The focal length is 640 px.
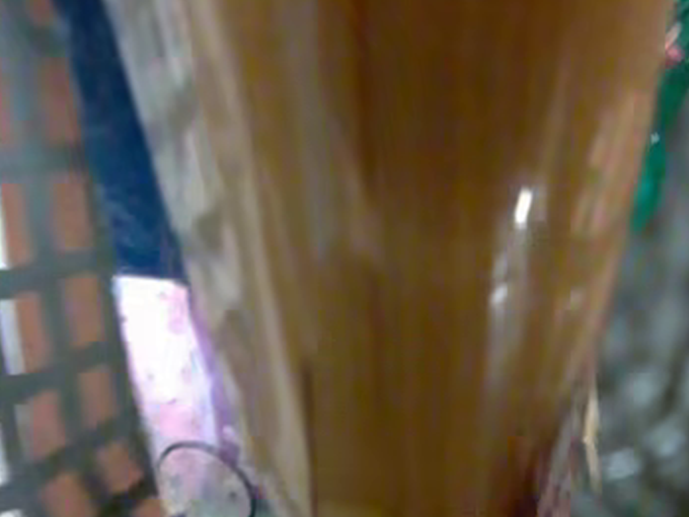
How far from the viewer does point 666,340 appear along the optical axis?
0.753 ft

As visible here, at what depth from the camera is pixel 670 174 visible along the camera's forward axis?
214 mm

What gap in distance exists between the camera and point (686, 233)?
21.7 cm

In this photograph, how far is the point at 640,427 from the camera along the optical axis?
24.2 centimetres

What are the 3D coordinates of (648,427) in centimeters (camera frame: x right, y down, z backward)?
(12.2, 6.8, -24.0)

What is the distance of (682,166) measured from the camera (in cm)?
21.2

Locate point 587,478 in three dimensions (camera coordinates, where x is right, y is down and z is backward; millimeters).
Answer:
(102, 93, -254)

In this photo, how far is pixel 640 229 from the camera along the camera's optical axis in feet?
0.730

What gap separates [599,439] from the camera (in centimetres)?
25.0

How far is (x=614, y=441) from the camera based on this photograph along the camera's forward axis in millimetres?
247

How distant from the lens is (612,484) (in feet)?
0.821
